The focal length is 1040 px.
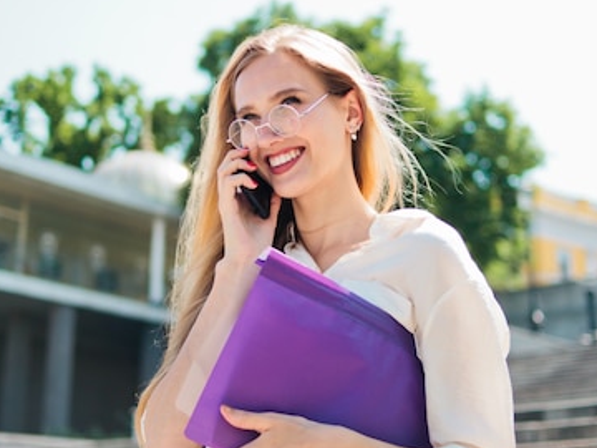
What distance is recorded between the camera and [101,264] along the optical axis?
27992 millimetres

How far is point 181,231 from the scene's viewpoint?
2386 millimetres

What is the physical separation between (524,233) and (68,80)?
15580 millimetres

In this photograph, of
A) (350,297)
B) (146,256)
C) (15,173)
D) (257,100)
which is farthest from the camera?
(146,256)

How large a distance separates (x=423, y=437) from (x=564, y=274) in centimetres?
4823

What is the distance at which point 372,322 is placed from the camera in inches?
63.5

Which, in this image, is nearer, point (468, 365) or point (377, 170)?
point (468, 365)

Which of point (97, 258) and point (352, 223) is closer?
point (352, 223)

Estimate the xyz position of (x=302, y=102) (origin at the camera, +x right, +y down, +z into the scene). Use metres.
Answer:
(0.01, -0.23, 1.92)

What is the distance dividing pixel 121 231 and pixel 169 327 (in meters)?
27.6

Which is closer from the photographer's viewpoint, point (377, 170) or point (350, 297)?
point (350, 297)

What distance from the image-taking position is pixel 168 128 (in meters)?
34.8

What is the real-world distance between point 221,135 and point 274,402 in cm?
69

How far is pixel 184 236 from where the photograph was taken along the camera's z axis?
2313 millimetres

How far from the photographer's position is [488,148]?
2846 centimetres

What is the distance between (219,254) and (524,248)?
29597mm

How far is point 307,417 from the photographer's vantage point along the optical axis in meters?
1.59

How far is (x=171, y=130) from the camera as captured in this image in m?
34.6

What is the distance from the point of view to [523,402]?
12.4 meters

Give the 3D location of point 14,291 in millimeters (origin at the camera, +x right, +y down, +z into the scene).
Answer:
(-6781, 1608, 24424)

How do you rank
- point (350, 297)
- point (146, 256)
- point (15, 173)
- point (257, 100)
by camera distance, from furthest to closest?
point (146, 256)
point (15, 173)
point (257, 100)
point (350, 297)

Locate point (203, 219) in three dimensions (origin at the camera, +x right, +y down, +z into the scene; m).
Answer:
(-0.19, -0.01, 2.09)

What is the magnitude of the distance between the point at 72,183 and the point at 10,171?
1.71 m
